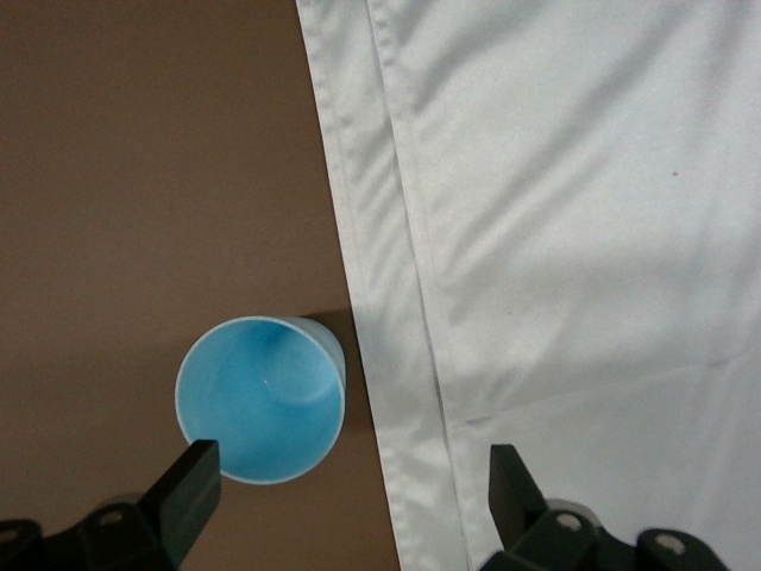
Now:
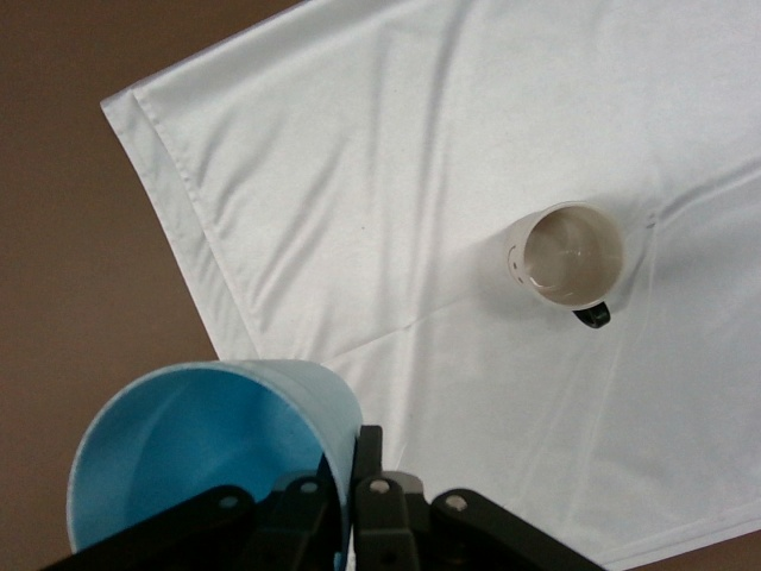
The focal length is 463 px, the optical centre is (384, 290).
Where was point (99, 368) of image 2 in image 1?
[141, 328]
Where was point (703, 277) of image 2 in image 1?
out of view
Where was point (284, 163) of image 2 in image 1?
[563, 32]
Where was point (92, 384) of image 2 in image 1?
[122, 355]
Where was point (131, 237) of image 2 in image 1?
[256, 108]
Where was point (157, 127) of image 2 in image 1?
out of view
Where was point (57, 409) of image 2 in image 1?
[50, 386]
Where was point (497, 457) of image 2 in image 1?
out of view
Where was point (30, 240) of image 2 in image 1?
[75, 80]
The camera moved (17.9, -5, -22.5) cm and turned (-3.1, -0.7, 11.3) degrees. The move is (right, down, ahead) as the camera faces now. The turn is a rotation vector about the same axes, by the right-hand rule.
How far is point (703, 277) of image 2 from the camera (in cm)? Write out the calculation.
Match in image 1: out of view, so can't triangulate
Estimated depth: about 48.1 cm
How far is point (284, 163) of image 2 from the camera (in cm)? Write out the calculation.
Match in image 1: (563, 32)
Lens distortion: small
Without the rotation = (563, 32) rotated by (3.1, 0.7, -11.3) degrees = (517, -35)
Disparity in x = 517 - 284 = 233 px
Pixels from centre = 517 - 384 = 133 px
Depth = (focal length * move right - pixels from centre * move ahead) / disparity = (463 * 17.9 - 133 * (-22.5)) / 233 = (8287.7 - (-2992.5)) / 233 = 11280.2 / 233 = 48.4 cm
